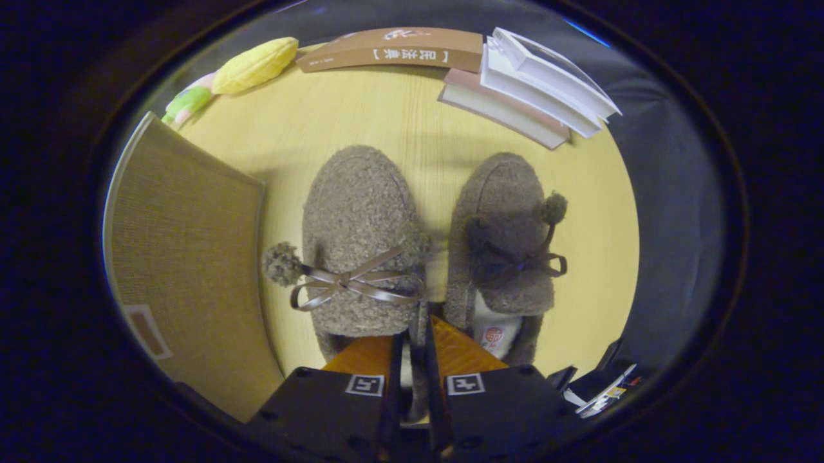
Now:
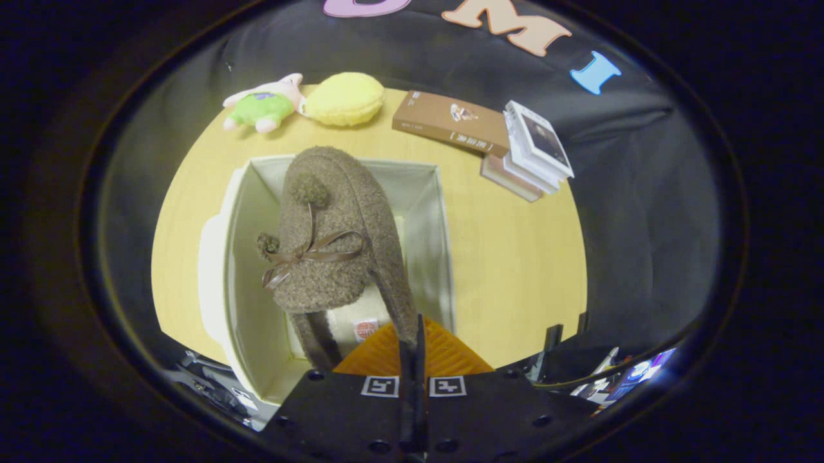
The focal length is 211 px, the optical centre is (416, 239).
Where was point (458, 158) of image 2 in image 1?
[398, 85]
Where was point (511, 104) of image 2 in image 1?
[498, 31]
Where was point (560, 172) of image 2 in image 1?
[593, 100]
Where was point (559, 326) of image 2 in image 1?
[572, 373]
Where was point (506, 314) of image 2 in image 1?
hidden
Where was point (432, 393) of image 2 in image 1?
on the gripper
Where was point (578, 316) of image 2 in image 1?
[608, 349]
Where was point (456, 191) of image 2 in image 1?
[373, 131]
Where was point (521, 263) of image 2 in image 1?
hidden
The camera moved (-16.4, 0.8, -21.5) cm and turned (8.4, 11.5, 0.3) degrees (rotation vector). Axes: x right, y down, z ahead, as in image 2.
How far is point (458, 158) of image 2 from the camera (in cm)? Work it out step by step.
Same point in image 1: (398, 85)
Lens distortion: too large to triangulate
Estimated depth ≈ 43.7 cm
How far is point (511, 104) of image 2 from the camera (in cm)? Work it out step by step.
Same point in image 1: (498, 31)
Lens distortion: too large to triangulate
Estimated depth ≈ 45.8 cm
